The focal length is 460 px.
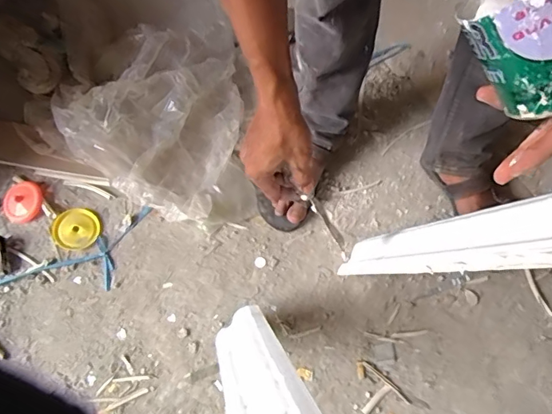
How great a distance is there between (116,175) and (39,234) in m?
0.184

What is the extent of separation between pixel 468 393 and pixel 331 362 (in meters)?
0.238

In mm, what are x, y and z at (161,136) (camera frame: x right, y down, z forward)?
(-211, -129, 877)

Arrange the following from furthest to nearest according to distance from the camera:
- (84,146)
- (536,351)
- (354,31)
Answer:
1. (84,146)
2. (536,351)
3. (354,31)

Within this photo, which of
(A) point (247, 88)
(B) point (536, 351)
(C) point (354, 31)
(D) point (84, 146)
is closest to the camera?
(C) point (354, 31)

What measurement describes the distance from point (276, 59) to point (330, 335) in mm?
513

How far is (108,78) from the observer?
3.159ft

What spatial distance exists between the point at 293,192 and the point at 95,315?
46.4 cm

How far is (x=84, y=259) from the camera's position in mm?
861

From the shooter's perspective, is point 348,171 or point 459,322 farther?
point 348,171

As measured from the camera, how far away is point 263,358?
1.710 feet

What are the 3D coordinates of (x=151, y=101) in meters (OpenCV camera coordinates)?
(-0.234, -0.198, 0.902)

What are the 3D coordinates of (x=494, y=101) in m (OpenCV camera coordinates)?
(0.185, -0.089, 0.388)

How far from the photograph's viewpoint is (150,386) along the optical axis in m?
0.770

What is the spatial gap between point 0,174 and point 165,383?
52.2 centimetres

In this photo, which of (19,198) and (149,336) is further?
(19,198)

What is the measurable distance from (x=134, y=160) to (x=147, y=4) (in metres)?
0.452

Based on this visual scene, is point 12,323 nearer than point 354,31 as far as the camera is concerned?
No

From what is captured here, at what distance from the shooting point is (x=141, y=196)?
84.6cm

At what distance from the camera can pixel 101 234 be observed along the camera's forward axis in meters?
0.879

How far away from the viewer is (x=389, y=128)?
963 millimetres

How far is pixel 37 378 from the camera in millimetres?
773

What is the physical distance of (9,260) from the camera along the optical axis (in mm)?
853
